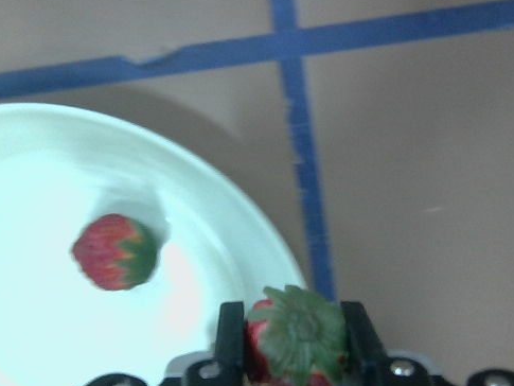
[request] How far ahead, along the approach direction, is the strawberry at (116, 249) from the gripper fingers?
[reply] It's 3.8 cm.
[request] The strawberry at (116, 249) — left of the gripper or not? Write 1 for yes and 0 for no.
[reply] 1
